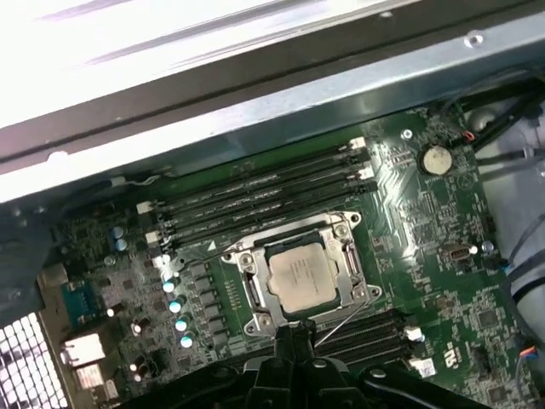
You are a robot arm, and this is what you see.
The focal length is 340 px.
(1) How far does the camera sit from the cpu at x=299, y=273?
Solution: about 23.6 centimeters
(2) Say how far point x=452, y=244 is from the motherboard at x=409, y=239.
Solution: about 3.2 centimeters
(3) Give the depth of point x=66, y=294 relative to the camera.
Solution: about 23.2 centimeters
